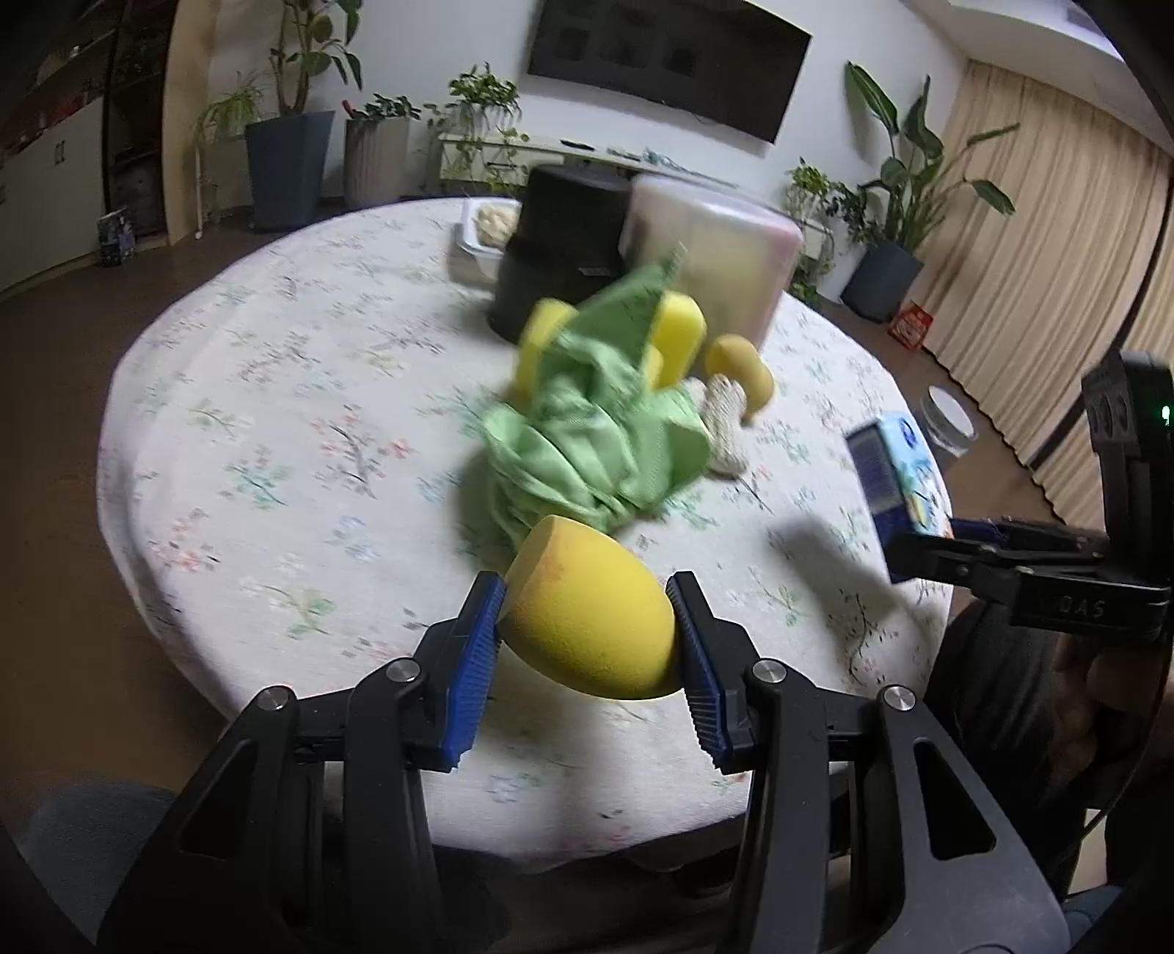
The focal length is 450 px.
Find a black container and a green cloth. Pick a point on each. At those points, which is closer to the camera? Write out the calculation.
Black container: at (882, 279), depth ≈ 207.8 cm
Green cloth: at (596, 452), depth ≈ 15.7 cm
Compare the depths: 15.7 < 207.8
Answer: green cloth
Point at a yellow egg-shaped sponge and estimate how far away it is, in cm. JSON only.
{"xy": [585, 614], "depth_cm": 9.8}
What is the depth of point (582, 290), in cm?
26.0
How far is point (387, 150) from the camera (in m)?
1.348
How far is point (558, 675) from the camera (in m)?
0.100
